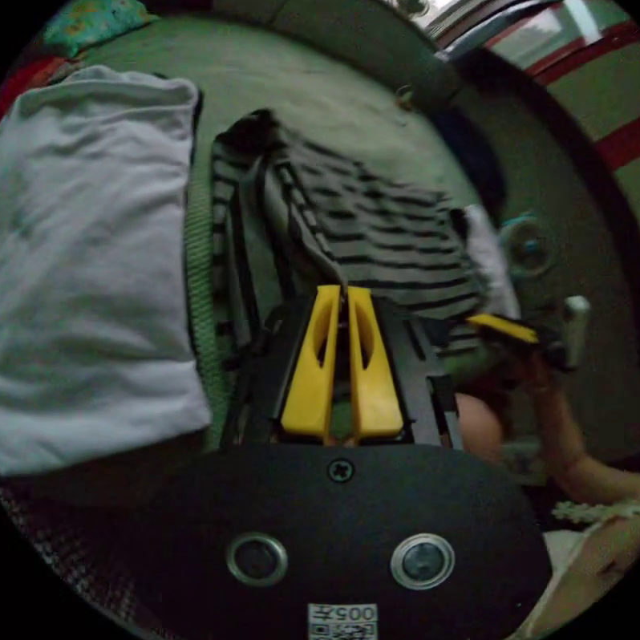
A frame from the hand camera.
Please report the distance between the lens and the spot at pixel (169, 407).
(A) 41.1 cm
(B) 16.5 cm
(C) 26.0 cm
(B) 16.5 cm
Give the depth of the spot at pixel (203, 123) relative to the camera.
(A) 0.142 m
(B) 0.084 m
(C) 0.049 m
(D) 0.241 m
(D) 0.241 m
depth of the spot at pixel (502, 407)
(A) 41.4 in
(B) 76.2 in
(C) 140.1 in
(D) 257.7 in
(A) 41.4 in
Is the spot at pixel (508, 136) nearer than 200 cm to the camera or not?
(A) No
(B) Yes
(B) Yes
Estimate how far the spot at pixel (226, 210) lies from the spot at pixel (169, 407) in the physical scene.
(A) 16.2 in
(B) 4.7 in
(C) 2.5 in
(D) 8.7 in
(D) 8.7 in
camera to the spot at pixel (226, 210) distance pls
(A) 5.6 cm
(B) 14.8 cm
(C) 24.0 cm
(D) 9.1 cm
(C) 24.0 cm
